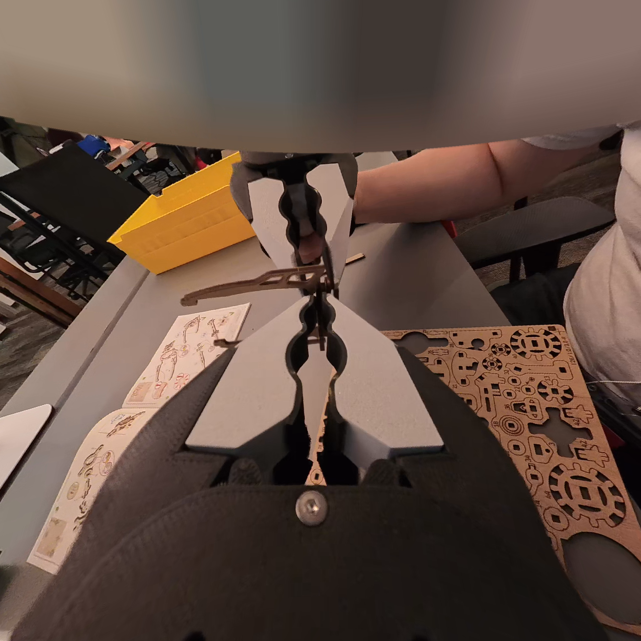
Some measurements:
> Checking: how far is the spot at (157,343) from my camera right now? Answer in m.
Its depth is about 0.408 m.
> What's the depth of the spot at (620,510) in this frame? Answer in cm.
13.8 cm, roughly.
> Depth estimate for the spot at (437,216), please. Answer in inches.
About 13.1 in from the camera.
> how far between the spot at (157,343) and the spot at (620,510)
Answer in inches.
That's roughly 19.2 in.
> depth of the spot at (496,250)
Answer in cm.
Approximately 41.4 cm.
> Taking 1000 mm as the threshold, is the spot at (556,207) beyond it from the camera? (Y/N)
N
